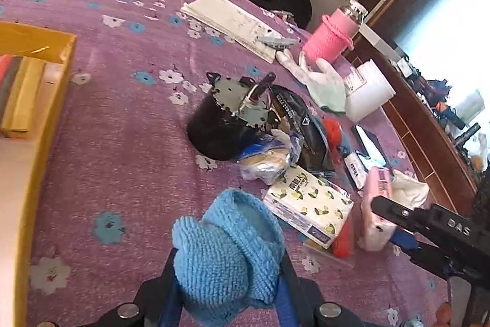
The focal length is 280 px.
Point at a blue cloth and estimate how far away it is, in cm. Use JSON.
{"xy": [229, 254], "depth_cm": 9.5}
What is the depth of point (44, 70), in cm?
18.6
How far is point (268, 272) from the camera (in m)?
0.098
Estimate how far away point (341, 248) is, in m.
0.255
